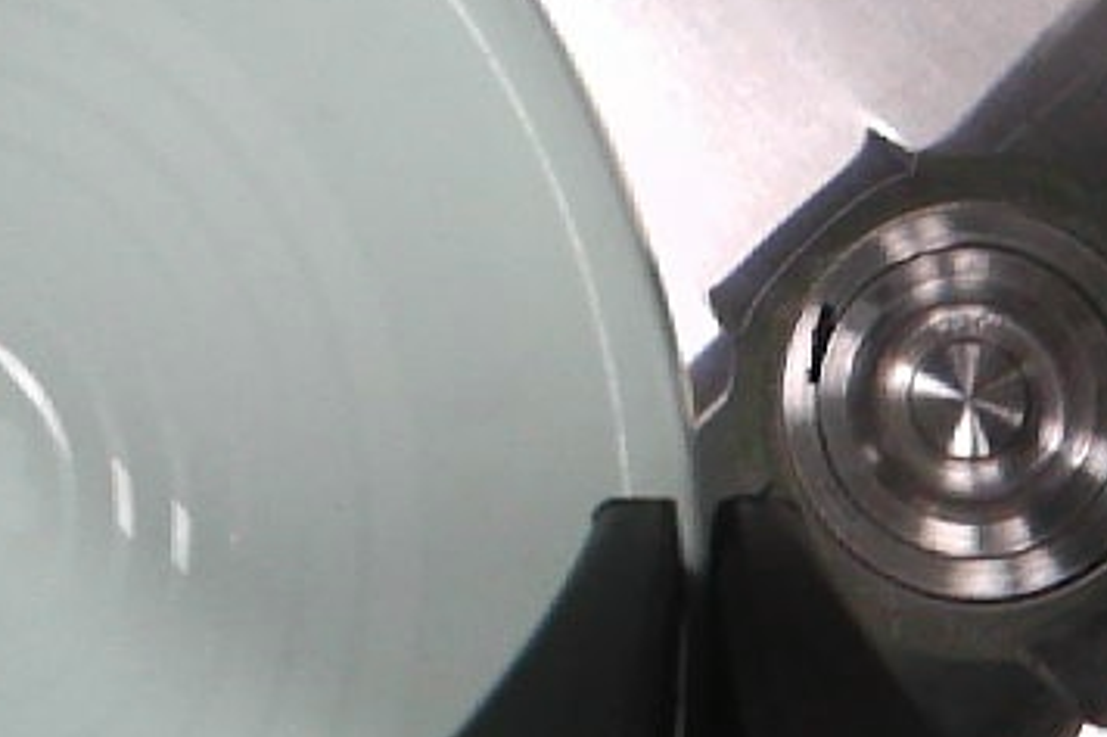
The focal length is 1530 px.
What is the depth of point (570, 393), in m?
0.14
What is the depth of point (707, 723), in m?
0.11
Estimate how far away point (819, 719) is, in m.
0.08
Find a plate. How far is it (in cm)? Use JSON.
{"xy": [194, 362], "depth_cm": 15.6}
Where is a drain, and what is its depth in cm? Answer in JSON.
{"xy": [990, 371], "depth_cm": 42.6}
